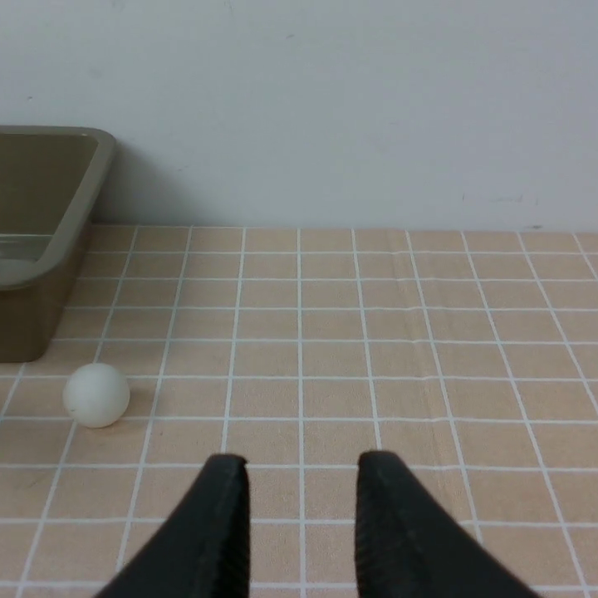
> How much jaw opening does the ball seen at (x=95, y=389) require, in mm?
39 millimetres.
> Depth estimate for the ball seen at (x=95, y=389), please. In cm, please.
46.1 centimetres.
